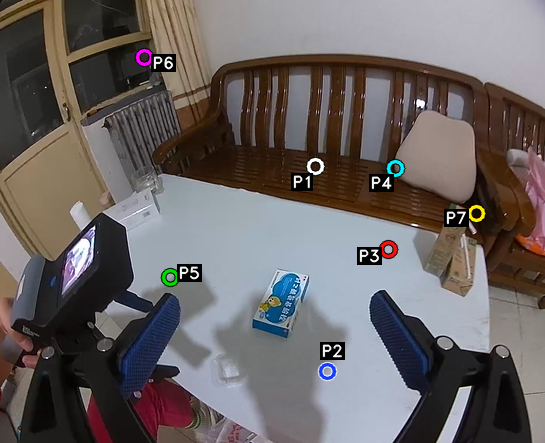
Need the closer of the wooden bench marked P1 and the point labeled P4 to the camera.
point labeled P4
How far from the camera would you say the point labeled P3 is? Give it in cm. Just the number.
42.7
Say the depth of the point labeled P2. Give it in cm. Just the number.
27.5
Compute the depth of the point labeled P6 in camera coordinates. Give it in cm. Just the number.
128.5
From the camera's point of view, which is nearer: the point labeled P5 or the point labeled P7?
point labeled P5
